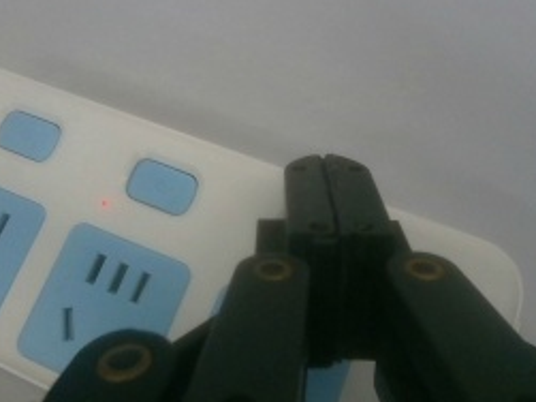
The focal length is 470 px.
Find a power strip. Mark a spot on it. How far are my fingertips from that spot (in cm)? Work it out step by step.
Where the fingertips would meet: at (317, 189), depth ~ 11.2 cm
Power strip: at (56, 229), depth ~ 11.9 cm
Forward = object depth - fingertip depth = 11.9 - 11.2 = 0.7 cm
Right of the fingertips ~ -6.6 cm
Down from the fingertips ~ 1.1 cm
Straight-line distance = sqrt(forward**2 + right**2 + down**2) = sqrt(0.7**2 + (-6.6)**2 + 1.1**2) = 6.7 cm
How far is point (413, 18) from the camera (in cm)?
16.0
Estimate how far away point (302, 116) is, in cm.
15.4
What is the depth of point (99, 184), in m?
0.121
